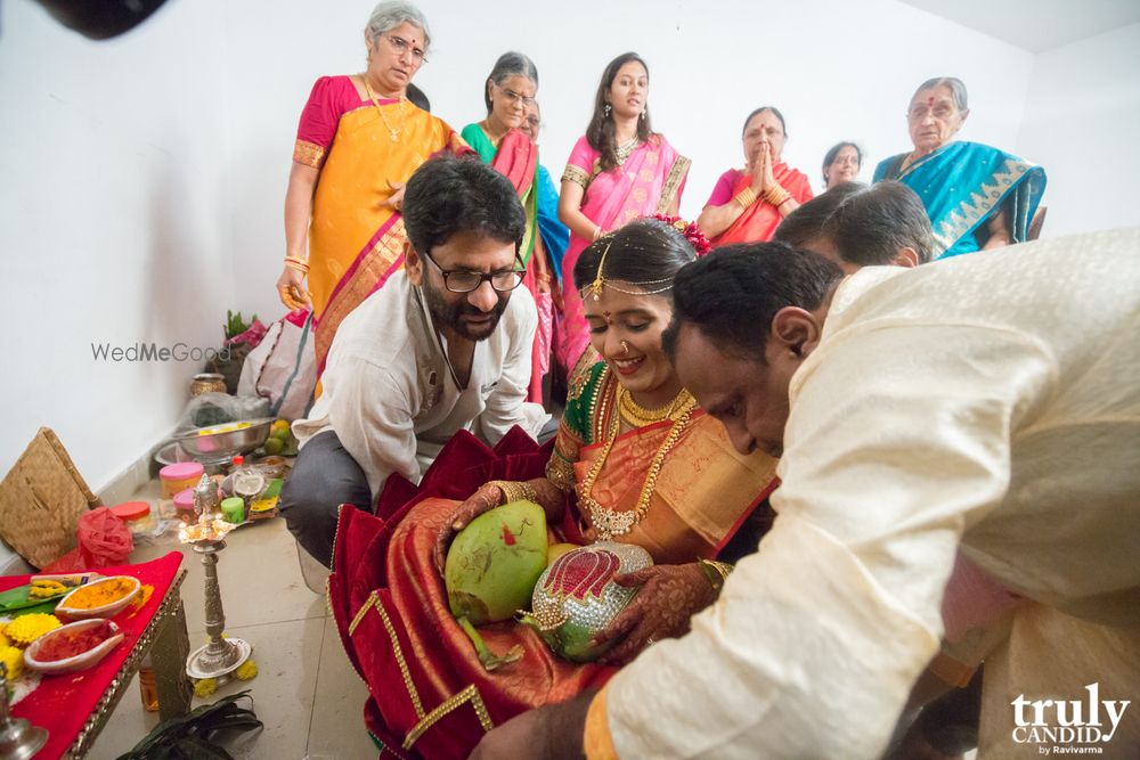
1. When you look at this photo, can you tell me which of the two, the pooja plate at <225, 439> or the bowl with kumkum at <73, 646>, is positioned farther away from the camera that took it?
the pooja plate
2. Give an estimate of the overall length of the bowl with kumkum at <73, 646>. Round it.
4 in
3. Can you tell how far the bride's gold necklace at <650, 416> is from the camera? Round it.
37 in
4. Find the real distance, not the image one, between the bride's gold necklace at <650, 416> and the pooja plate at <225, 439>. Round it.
55 in
